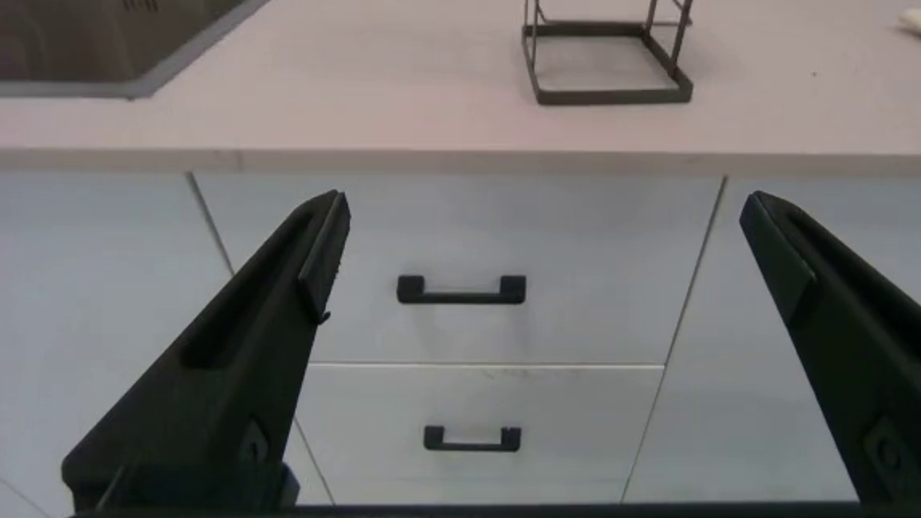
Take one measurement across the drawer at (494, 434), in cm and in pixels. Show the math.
Physical size ≈ 35.9 cm
Opposite edges: (305, 433), (642, 435)
Apparent size = sqrt((642 - 305)^2 + (435 - 433)^2) = 337 px
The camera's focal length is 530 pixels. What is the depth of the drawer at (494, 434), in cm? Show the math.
Distance from the camera = focal length * physical size / apparent size = 530 * 35.9 / 337 = 56.5 cm
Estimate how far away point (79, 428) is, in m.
0.550
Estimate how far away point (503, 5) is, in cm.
54.8
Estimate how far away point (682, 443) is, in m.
0.571
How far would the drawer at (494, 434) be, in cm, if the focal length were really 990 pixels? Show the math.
Distance from the camera = focal length * physical size / apparent size = 990 * 35.9 / 337 = 105.5 cm
